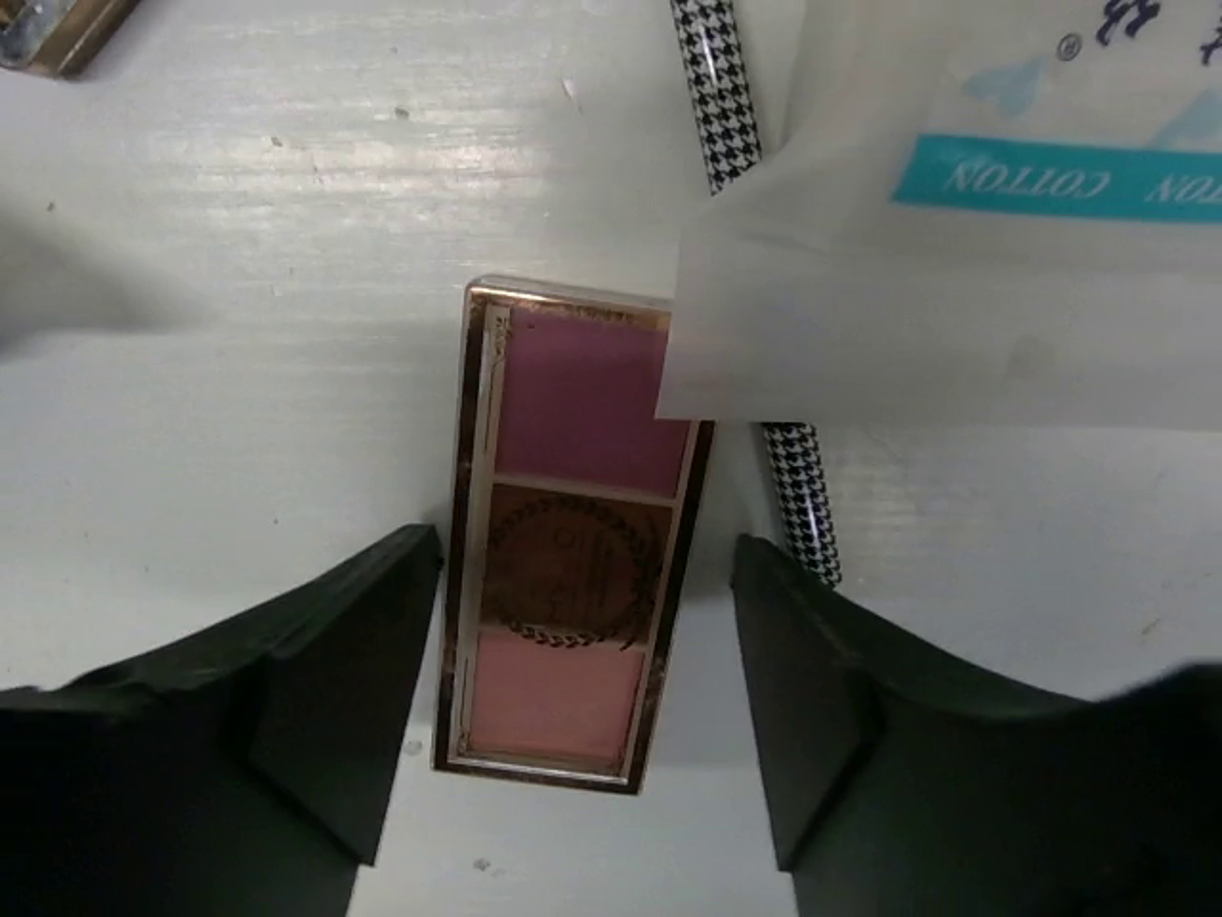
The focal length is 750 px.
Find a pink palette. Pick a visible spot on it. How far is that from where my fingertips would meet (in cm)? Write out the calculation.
Where the fingertips would meet: at (580, 549), depth ≈ 14.9 cm
Pink palette: at (575, 486), depth ≈ 14.0 cm
Forward = object depth - fingertip depth = 14.0 - 14.9 = -0.9 cm
Right of the fingertips ≈ 0.0 cm
Down from the fingertips ≈ -1.3 cm
Straight-line distance = √(forward² + right² + down²) = √((-0.9)² + 0.0² + (-1.3)²) = 1.6 cm
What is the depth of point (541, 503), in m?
0.14
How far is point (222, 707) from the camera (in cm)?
6.9
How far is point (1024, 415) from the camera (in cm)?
13.3
